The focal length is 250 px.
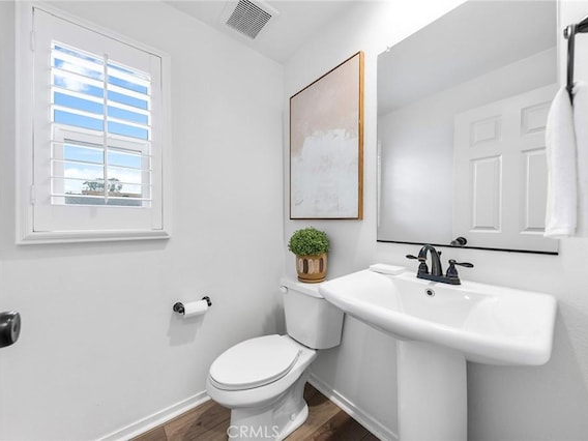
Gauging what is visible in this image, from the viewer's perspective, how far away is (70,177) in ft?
3.47

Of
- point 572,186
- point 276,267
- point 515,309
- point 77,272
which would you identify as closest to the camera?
point 572,186

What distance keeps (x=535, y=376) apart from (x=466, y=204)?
607 millimetres

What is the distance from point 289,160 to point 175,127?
0.77 m

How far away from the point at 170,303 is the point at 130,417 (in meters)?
0.57

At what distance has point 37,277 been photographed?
1.01m

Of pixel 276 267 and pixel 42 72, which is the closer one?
pixel 42 72

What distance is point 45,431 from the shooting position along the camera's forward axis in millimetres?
1024

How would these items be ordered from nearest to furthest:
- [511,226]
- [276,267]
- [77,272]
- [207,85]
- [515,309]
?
[515,309], [511,226], [77,272], [207,85], [276,267]

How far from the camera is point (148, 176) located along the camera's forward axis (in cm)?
127

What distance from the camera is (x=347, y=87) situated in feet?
4.53

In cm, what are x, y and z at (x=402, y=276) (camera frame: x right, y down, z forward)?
(44, 23, 103)

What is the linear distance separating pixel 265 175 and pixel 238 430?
144 centimetres

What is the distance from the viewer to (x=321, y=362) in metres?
1.61

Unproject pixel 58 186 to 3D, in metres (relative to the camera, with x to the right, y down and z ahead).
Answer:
(-1.03, -0.15, 1.03)

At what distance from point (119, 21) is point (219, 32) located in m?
0.56

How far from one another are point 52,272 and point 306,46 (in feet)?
6.28

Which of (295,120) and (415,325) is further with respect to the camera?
(295,120)

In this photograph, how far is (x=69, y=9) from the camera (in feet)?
3.54

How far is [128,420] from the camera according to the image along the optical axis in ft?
4.01

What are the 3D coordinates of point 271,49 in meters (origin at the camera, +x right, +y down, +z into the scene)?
(-0.16, -1.19, 1.70)

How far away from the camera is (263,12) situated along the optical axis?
1410mm

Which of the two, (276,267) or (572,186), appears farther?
(276,267)
